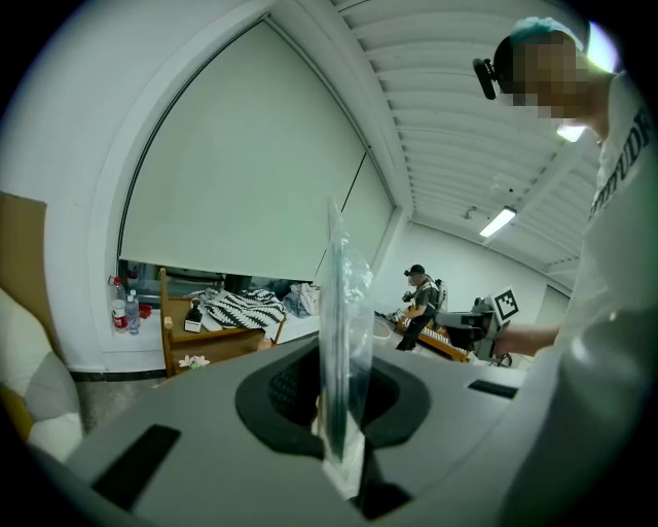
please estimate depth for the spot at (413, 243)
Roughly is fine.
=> Approx. 12 ft
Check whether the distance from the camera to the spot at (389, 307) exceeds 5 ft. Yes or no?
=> Yes
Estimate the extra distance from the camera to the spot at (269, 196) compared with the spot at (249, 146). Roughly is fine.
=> Approx. 1 ft
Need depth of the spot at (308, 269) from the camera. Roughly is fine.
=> Approx. 6 ft
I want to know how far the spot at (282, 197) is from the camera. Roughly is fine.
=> Approx. 4 ft
